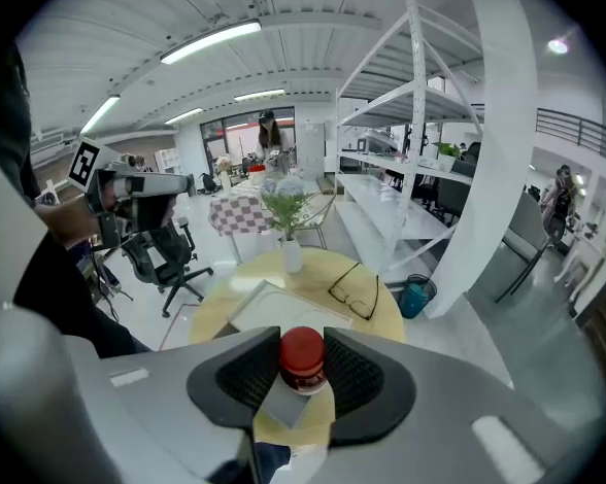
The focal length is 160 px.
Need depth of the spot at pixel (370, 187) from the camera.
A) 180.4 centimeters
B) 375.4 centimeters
A
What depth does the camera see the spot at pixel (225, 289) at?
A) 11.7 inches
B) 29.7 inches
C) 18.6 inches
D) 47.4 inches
C
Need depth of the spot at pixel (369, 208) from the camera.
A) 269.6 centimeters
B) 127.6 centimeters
B
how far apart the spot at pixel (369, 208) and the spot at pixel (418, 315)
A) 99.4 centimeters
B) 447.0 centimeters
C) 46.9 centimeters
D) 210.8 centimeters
A
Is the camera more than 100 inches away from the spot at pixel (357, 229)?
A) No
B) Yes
A
